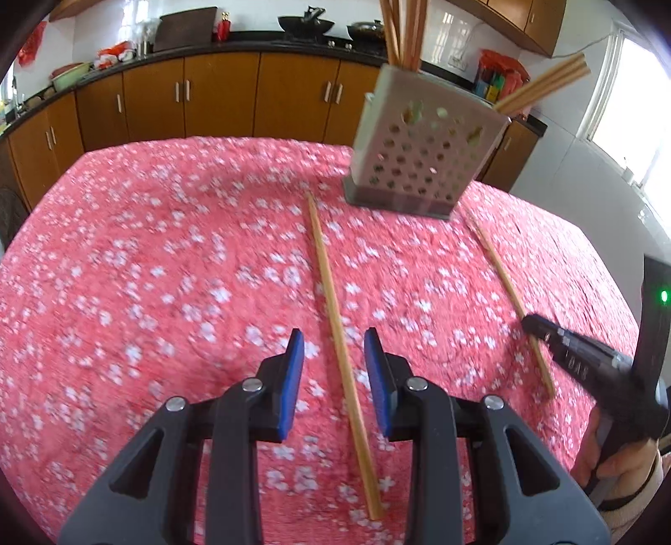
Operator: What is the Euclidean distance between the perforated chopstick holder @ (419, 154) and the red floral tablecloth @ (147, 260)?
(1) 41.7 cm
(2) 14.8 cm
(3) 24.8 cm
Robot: 3
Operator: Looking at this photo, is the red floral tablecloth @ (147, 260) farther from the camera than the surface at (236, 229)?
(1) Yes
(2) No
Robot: 2
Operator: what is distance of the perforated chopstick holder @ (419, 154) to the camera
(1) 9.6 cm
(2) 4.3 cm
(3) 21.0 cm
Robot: 3
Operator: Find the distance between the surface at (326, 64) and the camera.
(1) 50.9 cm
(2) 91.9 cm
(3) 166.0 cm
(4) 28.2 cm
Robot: 2
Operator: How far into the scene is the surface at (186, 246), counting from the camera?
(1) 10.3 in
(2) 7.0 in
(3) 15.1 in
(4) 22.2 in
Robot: 2
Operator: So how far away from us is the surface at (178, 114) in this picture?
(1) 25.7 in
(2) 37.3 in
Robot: 2
